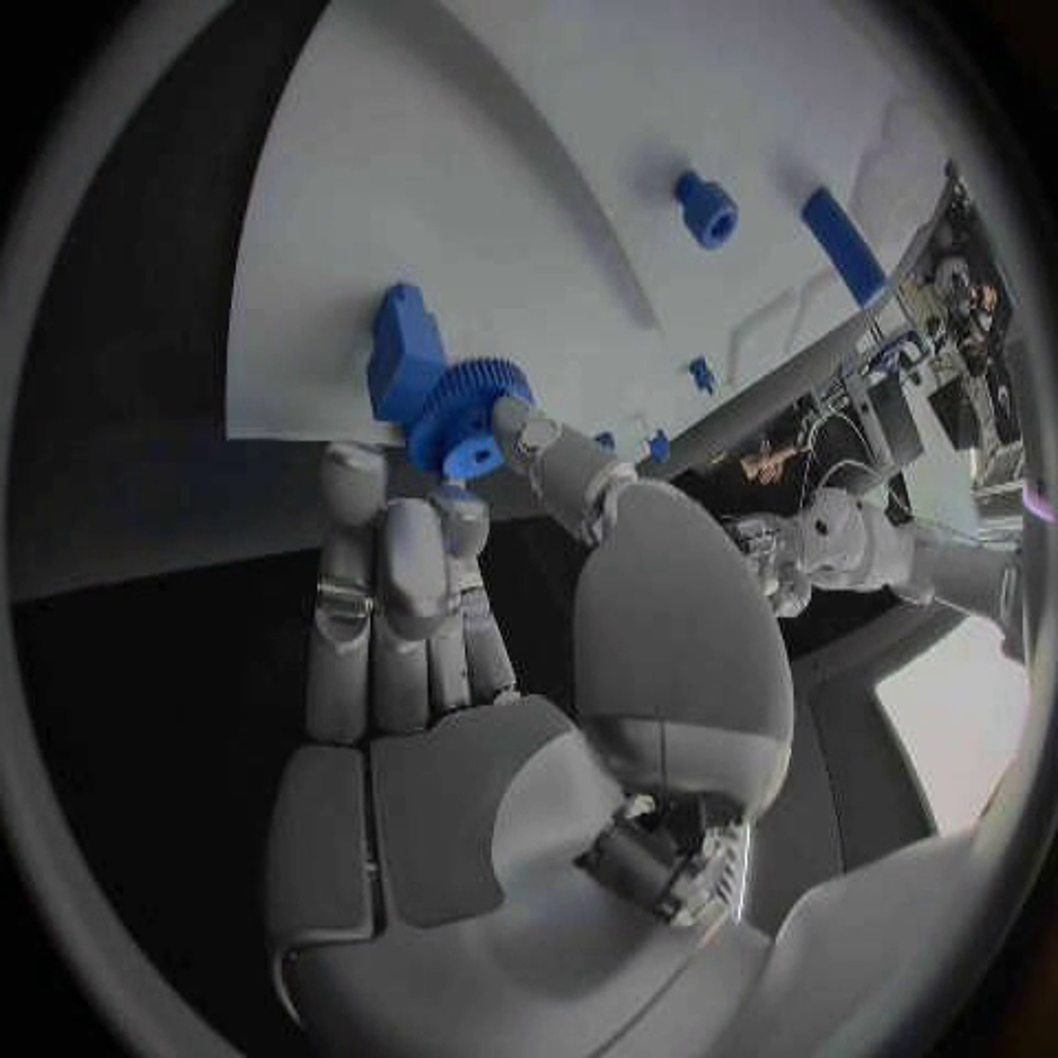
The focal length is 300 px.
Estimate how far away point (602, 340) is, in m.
0.12
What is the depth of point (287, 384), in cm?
7.4
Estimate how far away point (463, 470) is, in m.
0.13
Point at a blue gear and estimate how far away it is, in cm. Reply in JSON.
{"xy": [450, 435], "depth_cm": 11.3}
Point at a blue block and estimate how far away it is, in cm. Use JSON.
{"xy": [406, 362], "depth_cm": 6.0}
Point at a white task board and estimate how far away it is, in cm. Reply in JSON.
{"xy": [512, 214], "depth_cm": 6.2}
